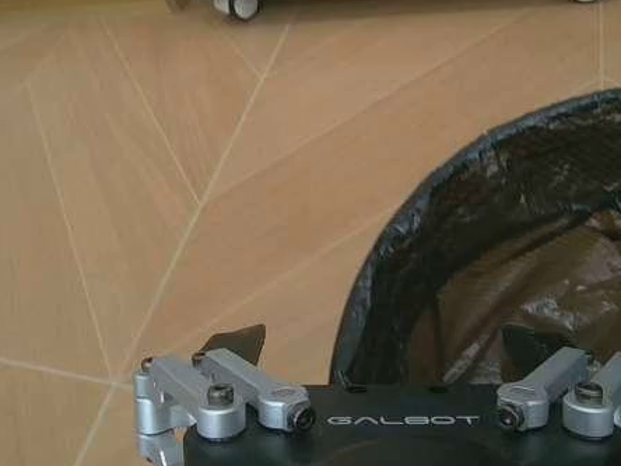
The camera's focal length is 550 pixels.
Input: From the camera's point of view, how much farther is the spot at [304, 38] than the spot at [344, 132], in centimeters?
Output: 11.3
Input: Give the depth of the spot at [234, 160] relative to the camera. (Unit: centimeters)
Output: 60.6
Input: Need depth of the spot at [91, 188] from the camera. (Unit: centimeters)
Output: 64.3
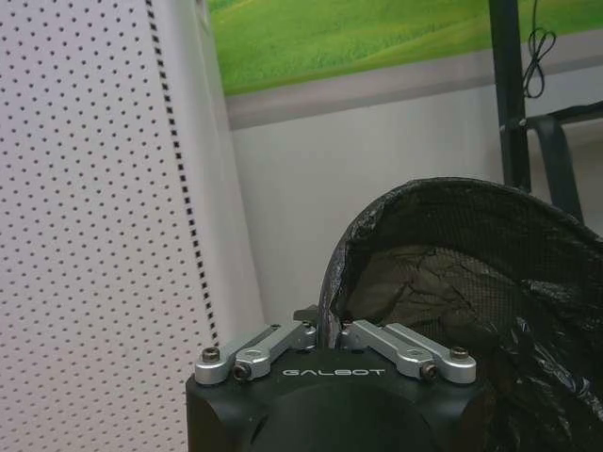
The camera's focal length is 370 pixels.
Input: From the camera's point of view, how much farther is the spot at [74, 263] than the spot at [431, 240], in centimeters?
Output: 19.0
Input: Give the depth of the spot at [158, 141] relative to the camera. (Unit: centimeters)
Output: 44.6
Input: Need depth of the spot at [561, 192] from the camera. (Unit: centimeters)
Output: 67.3
